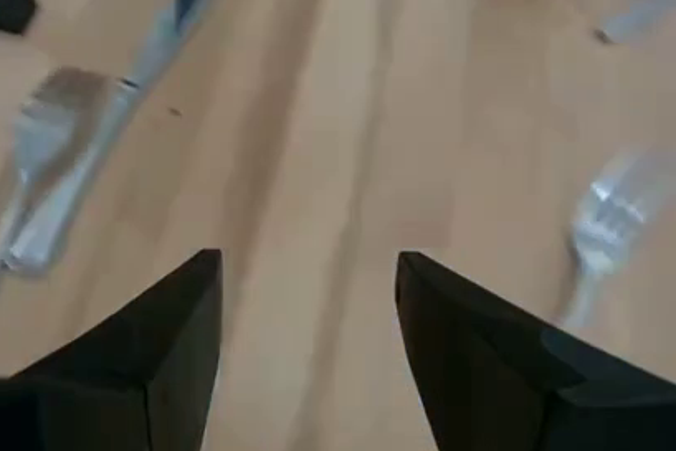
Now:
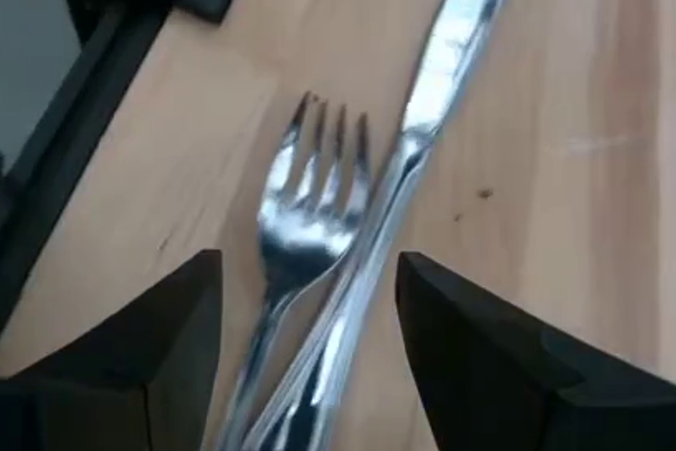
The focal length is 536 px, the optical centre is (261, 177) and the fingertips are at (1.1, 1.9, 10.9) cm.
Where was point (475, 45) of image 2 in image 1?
[187, 26]
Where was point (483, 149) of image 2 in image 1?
[178, 88]
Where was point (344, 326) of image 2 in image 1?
[65, 191]
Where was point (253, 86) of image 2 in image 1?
[40, 67]
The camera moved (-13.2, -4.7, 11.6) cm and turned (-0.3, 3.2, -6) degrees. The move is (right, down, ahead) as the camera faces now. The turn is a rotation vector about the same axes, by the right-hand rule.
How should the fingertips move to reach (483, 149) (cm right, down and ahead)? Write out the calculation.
Same point in image 1: (178, 88)
Lens distortion: small
With the camera's turn undone = (178, 88) rotated by (0.3, -3.2, 6) degrees = (157, 74)
Shift in x = 157 - 483 = -326 px
Pixels from centre = 157 - 261 = -104 px
Depth = (focal length * move right - pixels from centre * move ahead) / shift = (536 * (-13.2) - (-104) * 11.6) / (-326) = (-7075.2 - (-1206.4)) / (-326) = -5868.8 / (-326) = 18.0 cm
Right of the camera = (x - centre x) * depth / focal length = (483 - 261) * 18.0 / 536 = 7.5 cm
Down from the camera = (y - centre y) * depth / focal length = (149 - 177) * 18.0 / 536 = -0.9 cm
Offset = (right, down, depth) - fingertips = (7.5, -0.9, 18.0) - (1.1, 1.9, 10.9) = (6.4, -2.8, 7.1) cm
Would the fingertips close on that exact spot? no
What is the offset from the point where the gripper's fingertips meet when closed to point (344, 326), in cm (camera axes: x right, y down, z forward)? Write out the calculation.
Same point in image 1: (65, 191)
Lens distortion: small
With the camera's turn undone = (65, 191) rotated by (0.3, -3.2, 6) degrees = (30, 166)
Shift in x = 30 - 344 = -314 px
Pixels from centre = 30 - 261 = -231 px
Depth = (focal length * move right - pixels from centre * move ahead) / shift = (536 * (-13.2) - (-231) * 11.6) / (-314) = (-7075.2 - (-2679.6)) / (-314) = -4395.6 / (-314) = 14.0 cm
Right of the camera = (x - centre x) * depth / focal length = (344 - 261) * 14.0 / 536 = 2.2 cm
Down from the camera = (y - centre y) * depth / focal length = (326 - 177) * 14.0 / 536 = 3.9 cm
Offset = (right, down, depth) - fingertips = (2.2, 3.9, 14.0) - (1.1, 1.9, 10.9) = (1.1, 2.0, 3.1) cm
Would the fingertips close on that exact spot? no
